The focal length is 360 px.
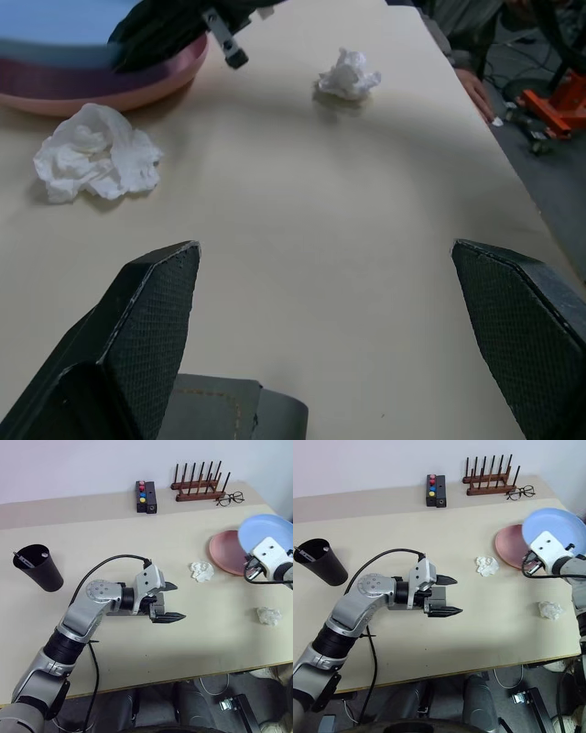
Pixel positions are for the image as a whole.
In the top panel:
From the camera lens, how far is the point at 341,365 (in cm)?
15.6

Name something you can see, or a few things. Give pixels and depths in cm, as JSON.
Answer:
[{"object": "grey case", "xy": [229, 407], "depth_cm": 11.3}]

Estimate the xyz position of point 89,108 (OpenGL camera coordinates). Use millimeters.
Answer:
(-122, 70, -214)

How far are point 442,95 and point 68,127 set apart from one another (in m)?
0.30

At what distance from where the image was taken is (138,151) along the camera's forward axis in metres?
0.23

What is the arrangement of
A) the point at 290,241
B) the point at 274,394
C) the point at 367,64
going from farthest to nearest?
the point at 367,64 → the point at 290,241 → the point at 274,394

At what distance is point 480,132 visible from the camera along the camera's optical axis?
0.948 ft

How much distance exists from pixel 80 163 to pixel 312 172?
145mm

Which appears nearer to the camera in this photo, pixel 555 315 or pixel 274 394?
pixel 555 315

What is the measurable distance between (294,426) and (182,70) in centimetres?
26.2

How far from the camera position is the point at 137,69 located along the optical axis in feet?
0.85

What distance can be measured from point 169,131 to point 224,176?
68 mm

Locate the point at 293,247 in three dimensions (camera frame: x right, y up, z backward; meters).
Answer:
(0.000, -0.013, -0.199)

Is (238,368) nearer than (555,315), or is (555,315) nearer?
(555,315)

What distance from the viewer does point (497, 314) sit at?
79 mm

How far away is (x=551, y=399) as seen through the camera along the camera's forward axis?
0.207 ft

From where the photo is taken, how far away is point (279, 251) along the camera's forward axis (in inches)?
7.76

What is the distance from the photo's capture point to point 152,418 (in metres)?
0.07
